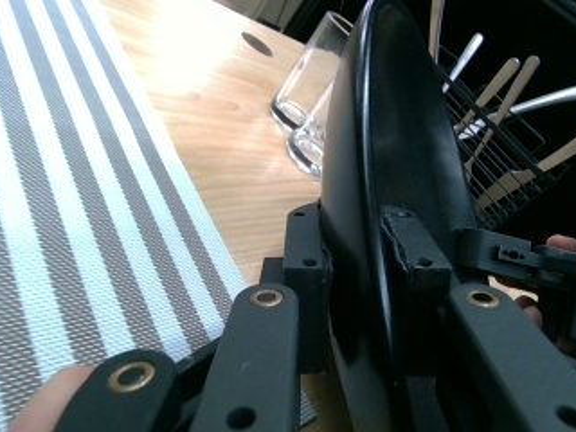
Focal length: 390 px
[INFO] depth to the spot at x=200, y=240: 23.0 cm
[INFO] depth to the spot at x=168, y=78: 33.2 cm
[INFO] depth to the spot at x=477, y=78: 123.2 cm
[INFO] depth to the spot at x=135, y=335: 17.0 cm
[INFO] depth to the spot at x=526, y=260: 21.4 cm
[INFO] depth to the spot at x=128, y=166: 23.6 cm
